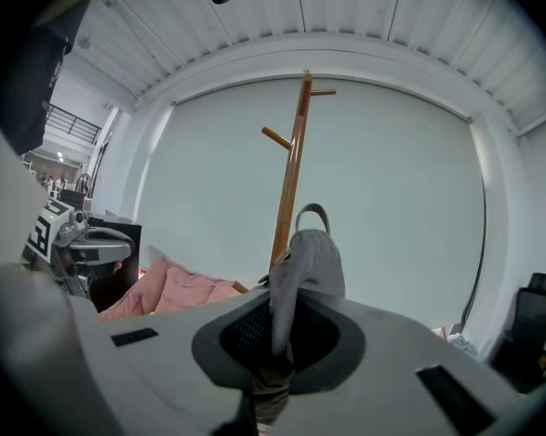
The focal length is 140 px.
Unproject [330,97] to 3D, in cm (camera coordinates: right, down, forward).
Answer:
(46.8, -102.5, 91.8)

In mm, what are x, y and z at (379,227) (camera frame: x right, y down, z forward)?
(671, 56, 747)

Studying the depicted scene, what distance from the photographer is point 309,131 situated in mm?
929

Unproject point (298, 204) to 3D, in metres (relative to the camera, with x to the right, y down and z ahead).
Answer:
(0.161, -0.084, 0.890)

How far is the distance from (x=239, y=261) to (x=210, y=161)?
2.860 feet

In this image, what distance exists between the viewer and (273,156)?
97.7cm

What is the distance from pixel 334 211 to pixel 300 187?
0.873ft

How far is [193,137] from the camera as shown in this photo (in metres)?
1.251

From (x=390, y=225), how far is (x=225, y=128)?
1.521 metres

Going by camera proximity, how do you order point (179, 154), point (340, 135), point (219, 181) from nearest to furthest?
1. point (340, 135)
2. point (219, 181)
3. point (179, 154)

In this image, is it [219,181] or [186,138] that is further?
[186,138]

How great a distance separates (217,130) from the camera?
3.832 feet

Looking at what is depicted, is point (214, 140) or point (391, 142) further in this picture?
point (214, 140)

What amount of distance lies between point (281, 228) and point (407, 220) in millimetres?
952

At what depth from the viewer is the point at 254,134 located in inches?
41.27

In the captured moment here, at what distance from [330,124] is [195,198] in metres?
1.229

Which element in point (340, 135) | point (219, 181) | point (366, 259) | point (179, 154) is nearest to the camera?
point (366, 259)

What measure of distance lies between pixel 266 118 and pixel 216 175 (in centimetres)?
62.9

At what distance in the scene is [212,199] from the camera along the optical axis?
1.070 metres

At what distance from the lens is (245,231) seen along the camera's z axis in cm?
96.1

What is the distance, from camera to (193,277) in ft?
2.825

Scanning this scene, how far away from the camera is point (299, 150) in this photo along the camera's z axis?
0.336 meters

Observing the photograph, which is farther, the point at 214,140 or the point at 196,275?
the point at 214,140
